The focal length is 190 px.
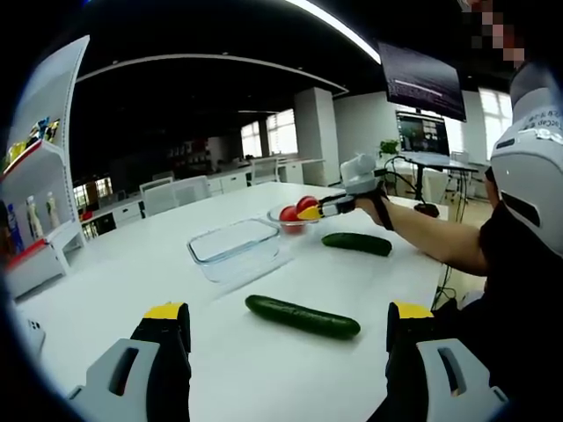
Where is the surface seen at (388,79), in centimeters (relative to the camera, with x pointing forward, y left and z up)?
(55.8, -43.9, 58.1)

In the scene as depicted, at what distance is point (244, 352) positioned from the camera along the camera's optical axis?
18.1 cm

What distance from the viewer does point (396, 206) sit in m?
0.334

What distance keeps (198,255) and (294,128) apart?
4.946 meters

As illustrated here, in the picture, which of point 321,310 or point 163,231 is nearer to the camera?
point 321,310

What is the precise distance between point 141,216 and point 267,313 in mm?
2325

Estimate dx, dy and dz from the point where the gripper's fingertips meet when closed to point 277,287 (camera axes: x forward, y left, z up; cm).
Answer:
(18.2, 1.5, -7.9)

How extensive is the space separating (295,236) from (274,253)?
0.103 metres

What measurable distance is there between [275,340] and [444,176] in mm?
2061

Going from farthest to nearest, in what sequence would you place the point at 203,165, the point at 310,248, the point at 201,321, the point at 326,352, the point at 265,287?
1. the point at 203,165
2. the point at 310,248
3. the point at 265,287
4. the point at 201,321
5. the point at 326,352

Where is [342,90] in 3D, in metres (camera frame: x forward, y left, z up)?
(3.995, -1.466, 3.251)

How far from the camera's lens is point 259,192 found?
3.489 ft

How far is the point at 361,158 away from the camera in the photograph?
13.00 inches

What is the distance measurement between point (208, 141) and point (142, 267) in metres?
4.226

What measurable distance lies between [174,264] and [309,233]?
0.368m

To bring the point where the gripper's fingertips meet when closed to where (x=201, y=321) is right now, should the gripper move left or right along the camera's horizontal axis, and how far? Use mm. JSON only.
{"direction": "left", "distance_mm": 132}

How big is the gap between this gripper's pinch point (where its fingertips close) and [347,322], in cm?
12.5

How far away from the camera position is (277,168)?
121.93 inches

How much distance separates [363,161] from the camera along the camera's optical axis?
1.077 feet

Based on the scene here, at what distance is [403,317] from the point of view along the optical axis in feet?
0.235

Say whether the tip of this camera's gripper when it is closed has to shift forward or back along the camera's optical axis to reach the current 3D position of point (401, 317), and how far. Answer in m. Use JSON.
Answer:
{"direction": "back", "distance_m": 0.052}

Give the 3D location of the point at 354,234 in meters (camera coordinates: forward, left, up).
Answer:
(0.394, -0.151, -0.047)

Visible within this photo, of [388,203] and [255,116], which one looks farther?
[255,116]

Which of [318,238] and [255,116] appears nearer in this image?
[318,238]

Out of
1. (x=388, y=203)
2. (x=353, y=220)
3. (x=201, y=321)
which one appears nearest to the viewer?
(x=201, y=321)

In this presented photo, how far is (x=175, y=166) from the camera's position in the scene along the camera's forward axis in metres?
3.416

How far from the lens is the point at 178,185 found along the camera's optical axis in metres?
1.050
